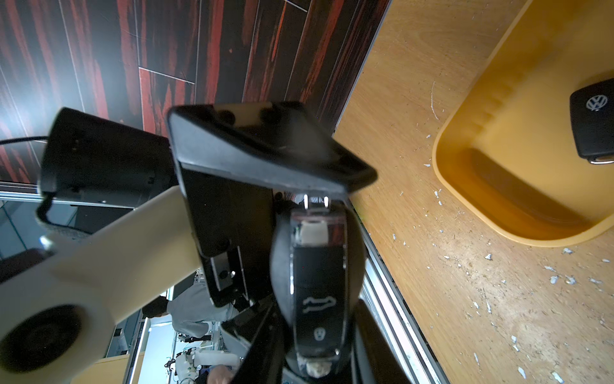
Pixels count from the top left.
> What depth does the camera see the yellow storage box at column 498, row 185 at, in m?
0.265 metres
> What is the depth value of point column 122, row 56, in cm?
46.0 centimetres
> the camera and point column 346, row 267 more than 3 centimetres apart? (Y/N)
Y
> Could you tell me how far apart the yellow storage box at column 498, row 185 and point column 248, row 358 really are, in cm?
32.4 centimetres
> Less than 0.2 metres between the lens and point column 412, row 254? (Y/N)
N
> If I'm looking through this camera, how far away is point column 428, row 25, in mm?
386 millimetres
